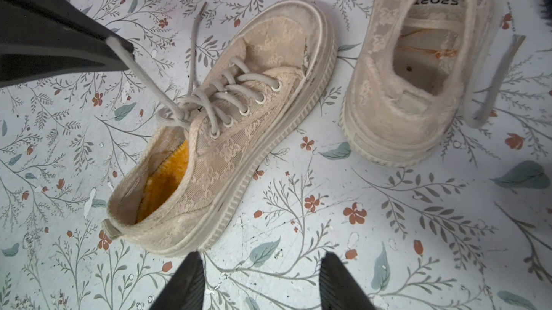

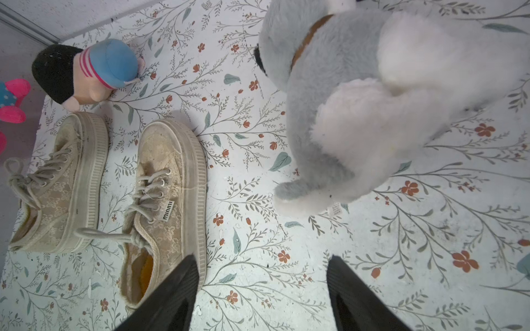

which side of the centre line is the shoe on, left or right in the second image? left
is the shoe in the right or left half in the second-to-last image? right
